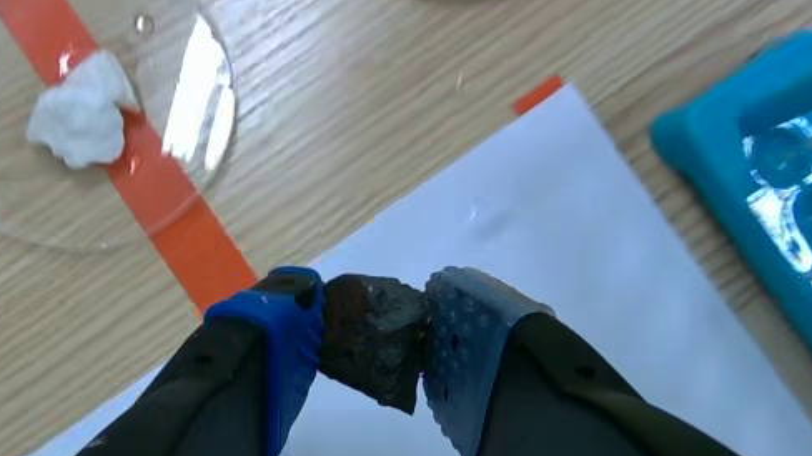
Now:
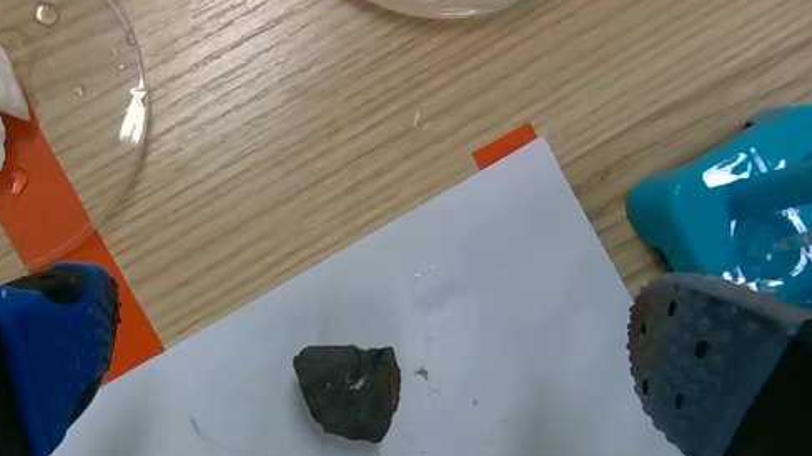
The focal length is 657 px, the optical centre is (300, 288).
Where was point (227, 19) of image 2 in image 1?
[291, 13]
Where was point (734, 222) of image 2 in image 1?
[747, 139]
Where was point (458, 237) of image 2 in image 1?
[505, 176]
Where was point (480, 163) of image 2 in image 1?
[518, 112]
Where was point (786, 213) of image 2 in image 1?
[795, 123]
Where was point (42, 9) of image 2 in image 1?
[141, 20]
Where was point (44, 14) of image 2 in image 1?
[142, 24]
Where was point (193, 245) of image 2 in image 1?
[282, 202]
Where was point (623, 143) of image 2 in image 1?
[642, 84]
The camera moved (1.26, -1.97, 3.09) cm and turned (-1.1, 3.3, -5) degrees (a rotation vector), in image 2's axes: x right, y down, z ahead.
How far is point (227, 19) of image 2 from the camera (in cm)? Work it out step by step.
Match in image 1: (291, 13)
Lens distortion: small
With the camera's turn undone = (291, 13) rotated by (1.1, -3.3, 5) degrees = (278, -4)
Shift in x = 278 - 227 = 51 px
Pixels from centre = 278 - 300 = -22 px
Depth = (focal length * move right - pixels from centre * move ahead) / shift = (657 * 1.26 - (-22) * 3.09) / 51 = (827.82 - (-67.98)) / 51 = 895.8 / 51 = 17.6 cm
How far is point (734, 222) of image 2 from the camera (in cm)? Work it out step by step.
Match in image 1: (747, 139)
Lens distortion: small
With the camera's turn undone = (747, 139) rotated by (1.1, -3.3, 5) degrees = (707, 168)
Shift in y = 168 - 222 = -54 px
Pixels from centre = 168 - 288 = -120 px
Depth = (focal length * move down - pixels from centre * move ahead) / shift = (657 * (-1.97) - (-120) * 3.09) / (-54) = (-1294.29 - (-370.8)) / (-54) = -923.49 / (-54) = 17.1 cm
